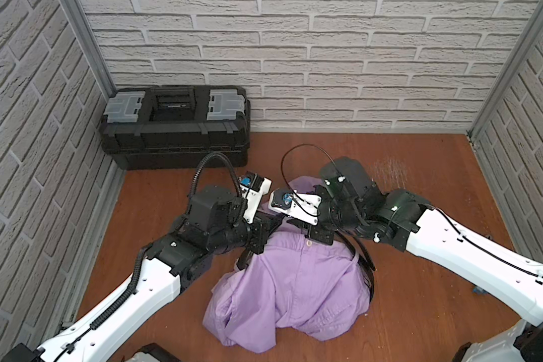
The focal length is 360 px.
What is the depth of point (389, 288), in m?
0.900
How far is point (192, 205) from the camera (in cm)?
58.7
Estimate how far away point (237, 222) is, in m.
0.631
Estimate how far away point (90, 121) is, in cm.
104.4
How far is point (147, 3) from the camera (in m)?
0.937
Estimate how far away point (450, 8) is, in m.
0.949
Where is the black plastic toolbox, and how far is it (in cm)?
(142, 127), 99.5 cm
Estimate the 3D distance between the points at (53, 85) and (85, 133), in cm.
17.9
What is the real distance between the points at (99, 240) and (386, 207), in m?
0.799
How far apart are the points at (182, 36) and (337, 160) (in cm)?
65.4
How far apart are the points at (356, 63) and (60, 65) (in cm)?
78.9
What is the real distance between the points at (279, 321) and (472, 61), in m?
0.900
